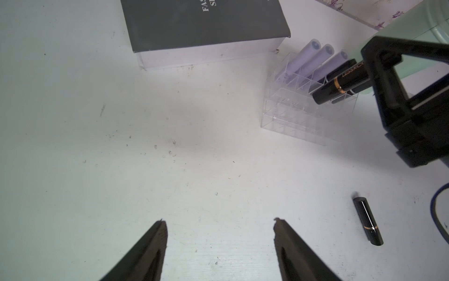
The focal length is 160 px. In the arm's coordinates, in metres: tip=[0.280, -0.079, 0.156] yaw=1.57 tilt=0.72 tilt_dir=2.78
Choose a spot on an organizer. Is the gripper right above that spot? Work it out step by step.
Organizer: pixel (291, 122)
Where the gripper would land: (192, 194)
Gap right in the picture ≈ 0.186 m
Gap up in the picture ≈ 0.118 m
Picture right, in the arm's axes = (cos(yaw), sin(yaw)) = (cos(1.57), sin(1.57)) = (0.001, 1.000)
Picture up, in the arm's axes = (-sin(yaw), cos(yaw)) = (-1.000, 0.001)
Move = gap right · picture right + gap up · picture up = 0.186 · (0.001, 1.000) + 0.118 · (-1.000, 0.001) = (-0.118, 0.186) m
New position = tip + move = (0.280, -0.079) + (-0.118, 0.186) = (0.162, 0.107) m
Length of the move = √((-0.118)² + 0.186²) = 0.220 m
Lined up (within 0.02 m)? 0.220 ≥ 0.02, so no
